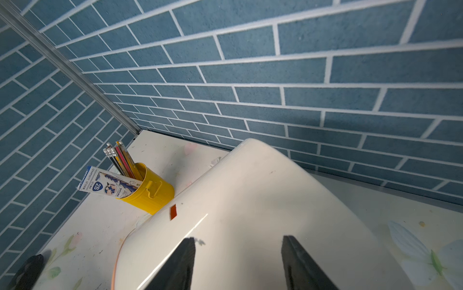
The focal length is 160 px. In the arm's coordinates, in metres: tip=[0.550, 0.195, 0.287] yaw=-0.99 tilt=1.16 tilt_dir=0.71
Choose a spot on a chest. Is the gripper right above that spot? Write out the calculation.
Chest: at (250, 188)
Spot straight below the gripper: (243, 250)
Offset right in the picture ≈ 0.007 m
Offset up in the picture ≈ 0.041 m
Picture right, in the arm's axes = (cos(yaw), sin(yaw)) = (cos(-0.99), sin(-0.99)) = (0.549, -0.836)
Picture up, in the arm's axes = (-sin(yaw), cos(yaw)) = (0.836, 0.549)
Move = offset right * picture right + offset up * picture up = 0.007 * (0.549, -0.836) + 0.041 * (0.836, 0.549) = (0.038, 0.017) m
Target = tip + move = (0.550, 0.195) + (0.038, 0.017) = (0.588, 0.212) m
Length of the move = sqrt(0.038^2 + 0.017^2) = 0.042 m
Lined up (within 0.02 m)? 0.042 >= 0.02, so no
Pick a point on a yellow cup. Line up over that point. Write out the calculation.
Yellow cup: at (153, 194)
Spot straight below the gripper: (243, 250)
Offset right in the picture ≈ -0.273 m
Offset up in the picture ≈ 0.152 m
Picture right, in the arm's axes = (cos(yaw), sin(yaw)) = (cos(-0.99), sin(-0.99)) = (0.549, -0.836)
Picture up, in the arm's axes = (-sin(yaw), cos(yaw)) = (0.836, 0.549)
Move = offset right * picture right + offset up * picture up = -0.273 * (0.549, -0.836) + 0.152 * (0.836, 0.549) = (-0.023, 0.312) m
Target = tip + move = (0.550, 0.195) + (-0.023, 0.312) = (0.527, 0.507) m
Length of the move = sqrt((-0.023)^2 + 0.312^2) = 0.313 m
Lined up before moving (within 0.02 m)? 0.313 >= 0.02, so no
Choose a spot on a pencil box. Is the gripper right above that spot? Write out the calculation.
Pencil box: at (110, 187)
Spot straight below the gripper: (243, 250)
Offset right in the picture ≈ -0.327 m
Offset up in the picture ≈ 0.144 m
Picture right, in the arm's axes = (cos(yaw), sin(yaw)) = (cos(-0.99), sin(-0.99)) = (0.549, -0.836)
Picture up, in the arm's axes = (-sin(yaw), cos(yaw)) = (0.836, 0.549)
Move = offset right * picture right + offset up * picture up = -0.327 * (0.549, -0.836) + 0.144 * (0.836, 0.549) = (-0.059, 0.352) m
Target = tip + move = (0.550, 0.195) + (-0.059, 0.352) = (0.491, 0.547) m
Length of the move = sqrt((-0.059)^2 + 0.352^2) = 0.357 m
Lined up (within 0.02 m)? 0.357 >= 0.02, so no
